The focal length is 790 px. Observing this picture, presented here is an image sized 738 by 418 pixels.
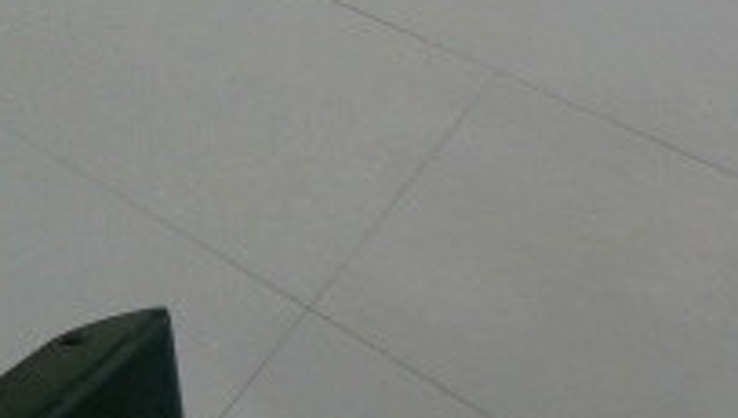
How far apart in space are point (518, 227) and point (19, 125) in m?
0.159

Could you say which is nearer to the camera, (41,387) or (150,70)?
(41,387)

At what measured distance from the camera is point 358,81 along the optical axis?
0.825 ft

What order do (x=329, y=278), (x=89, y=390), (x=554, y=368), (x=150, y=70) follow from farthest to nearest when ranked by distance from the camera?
(x=150, y=70), (x=329, y=278), (x=554, y=368), (x=89, y=390)

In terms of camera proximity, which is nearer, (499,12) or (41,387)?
(41,387)

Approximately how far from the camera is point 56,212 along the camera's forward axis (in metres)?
0.246

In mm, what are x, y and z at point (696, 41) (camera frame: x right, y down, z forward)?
(100, -51, 236)

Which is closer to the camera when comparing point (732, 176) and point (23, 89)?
point (732, 176)

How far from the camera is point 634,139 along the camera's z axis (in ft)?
0.723

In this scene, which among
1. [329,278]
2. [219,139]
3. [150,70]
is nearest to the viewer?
[329,278]

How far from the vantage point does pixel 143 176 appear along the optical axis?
0.810ft

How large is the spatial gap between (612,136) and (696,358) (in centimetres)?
7.1

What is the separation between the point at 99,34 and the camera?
28.4 cm

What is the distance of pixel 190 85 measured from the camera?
0.865 ft

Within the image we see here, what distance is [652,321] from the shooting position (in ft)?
0.622

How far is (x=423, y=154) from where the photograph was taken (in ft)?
0.761

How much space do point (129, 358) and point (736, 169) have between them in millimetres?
180

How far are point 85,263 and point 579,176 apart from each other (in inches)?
5.50

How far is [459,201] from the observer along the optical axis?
0.724ft

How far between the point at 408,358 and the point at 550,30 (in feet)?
0.381

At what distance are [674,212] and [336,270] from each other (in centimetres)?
9.3

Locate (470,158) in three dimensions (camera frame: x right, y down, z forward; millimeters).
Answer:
(30, -14, 228)

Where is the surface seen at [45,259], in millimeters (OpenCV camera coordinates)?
(-89, 15, 237)
